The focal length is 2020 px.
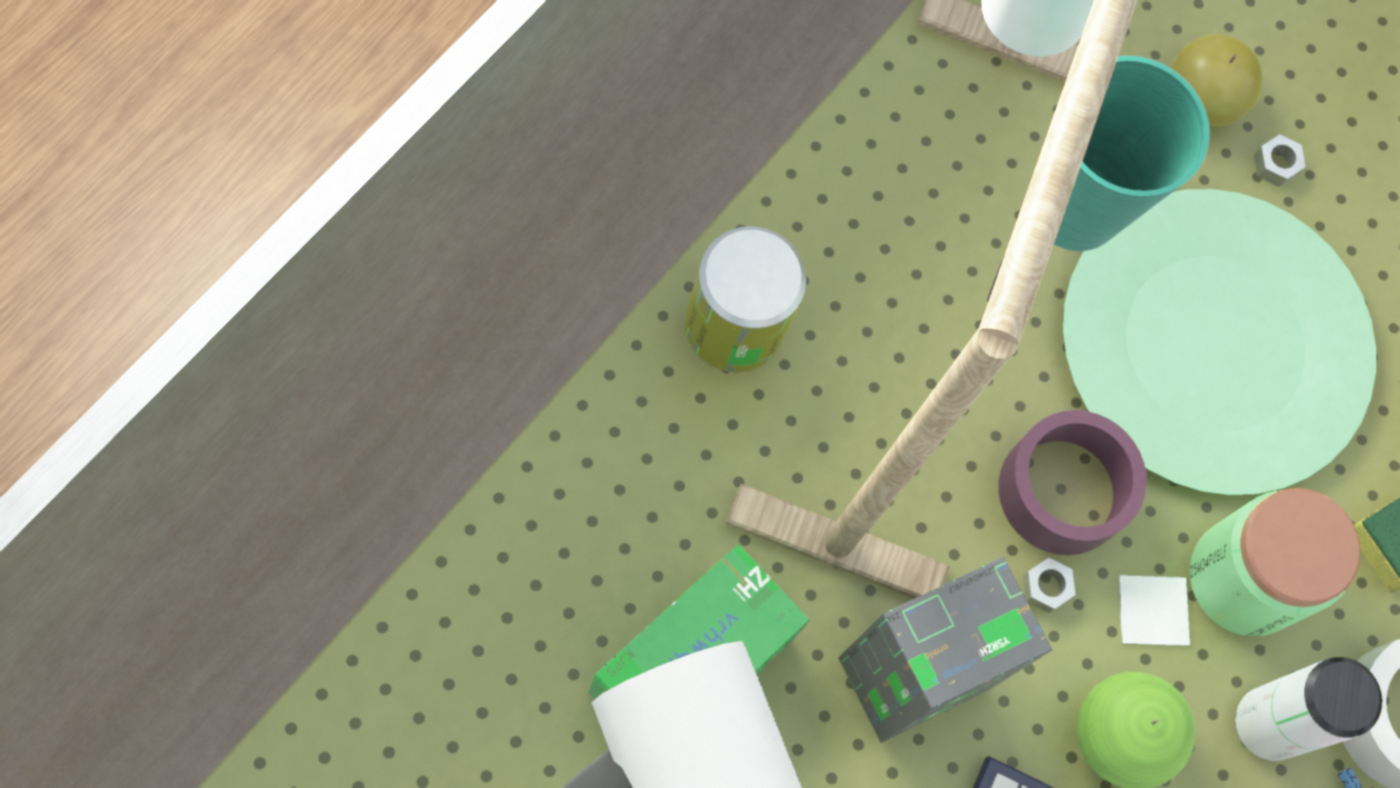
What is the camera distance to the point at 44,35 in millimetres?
2475

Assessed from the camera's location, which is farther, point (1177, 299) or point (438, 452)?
point (438, 452)

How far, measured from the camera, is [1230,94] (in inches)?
60.07

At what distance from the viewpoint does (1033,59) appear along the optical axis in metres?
1.568

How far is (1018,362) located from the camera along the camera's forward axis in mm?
1506

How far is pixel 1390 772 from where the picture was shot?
4.629 feet

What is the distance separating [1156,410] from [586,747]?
1.604ft

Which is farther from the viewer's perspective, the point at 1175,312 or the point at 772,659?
the point at 1175,312

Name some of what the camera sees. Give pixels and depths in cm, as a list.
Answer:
- nut (1062, 579): 144.8 cm

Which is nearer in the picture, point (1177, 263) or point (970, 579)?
point (970, 579)

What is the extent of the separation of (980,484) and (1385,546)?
29.4cm

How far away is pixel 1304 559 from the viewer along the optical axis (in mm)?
1367

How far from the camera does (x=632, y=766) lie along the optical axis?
0.741m

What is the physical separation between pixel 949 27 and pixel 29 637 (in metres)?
0.821

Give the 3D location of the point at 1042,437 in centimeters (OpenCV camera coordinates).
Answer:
(24.5, 3.1, 144.9)

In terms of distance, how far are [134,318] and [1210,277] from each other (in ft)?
4.433

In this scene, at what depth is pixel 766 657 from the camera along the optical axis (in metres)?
1.339

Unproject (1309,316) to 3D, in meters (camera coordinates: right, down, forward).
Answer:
(0.463, -0.059, 1.535)
